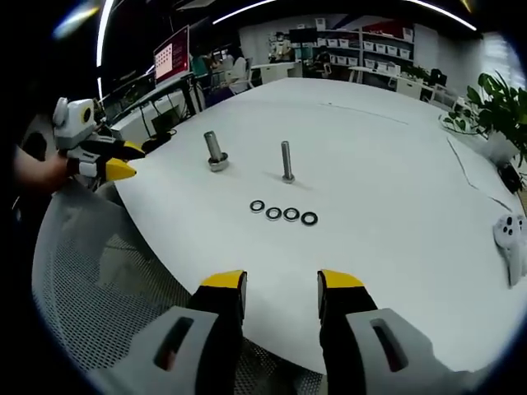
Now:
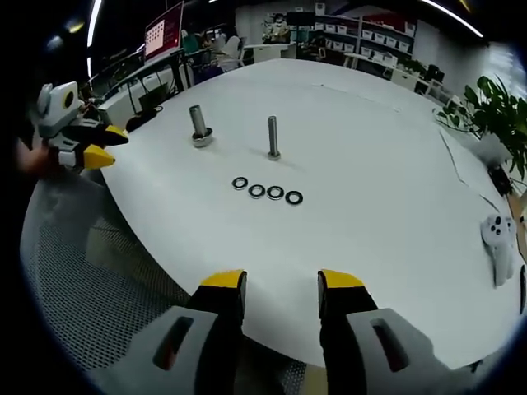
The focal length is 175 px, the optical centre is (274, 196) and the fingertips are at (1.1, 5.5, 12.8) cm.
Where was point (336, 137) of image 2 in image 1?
[347, 156]
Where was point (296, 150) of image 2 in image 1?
[309, 172]
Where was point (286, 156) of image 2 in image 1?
[300, 178]
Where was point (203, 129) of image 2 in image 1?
[219, 154]
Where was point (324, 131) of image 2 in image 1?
[336, 150]
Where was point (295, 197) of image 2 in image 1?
[310, 218]
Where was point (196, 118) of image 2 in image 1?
[211, 143]
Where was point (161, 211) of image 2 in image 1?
[180, 231]
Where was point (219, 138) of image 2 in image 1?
[234, 162]
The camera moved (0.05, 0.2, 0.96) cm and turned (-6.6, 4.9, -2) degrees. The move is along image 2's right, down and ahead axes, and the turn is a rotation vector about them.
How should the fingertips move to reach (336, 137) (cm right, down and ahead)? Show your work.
Match in image 1: (347, 156)
Lens distortion: small
Without the rotation = (347, 156) rotated by (6.6, -4.9, 2) degrees = (334, 138)
Disparity in x = 334 − 336 = -2 px, too small to triangulate
Estimated depth ≈ 26.2 cm
Right of the camera ≈ 10.2 cm
Down from the camera ≈ -9.6 cm
From the fingertips = (right, down, depth) − fingertips = (10.2, -9.6, 26.2) − (1.1, 5.5, 12.8) = (9.1, -15.1, 13.4) cm
Between the fingers? no
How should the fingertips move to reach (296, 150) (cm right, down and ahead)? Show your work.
Match in image 1: (309, 172)
Lens distortion: small
Without the rotation = (309, 172) rotated by (6.6, -4.9, 2) degrees = (295, 153)
Disparity in y = 153 − 150 = 3 px, too small to triangulate
Estimated depth ≈ 24.3 cm
Right of the camera ≈ 3.1 cm
Down from the camera ≈ -6.7 cm
From the fingertips = (right, down, depth) − fingertips = (3.1, -6.7, 24.3) − (1.1, 5.5, 12.8) = (2.0, -12.2, 11.5) cm
Between the fingers? no
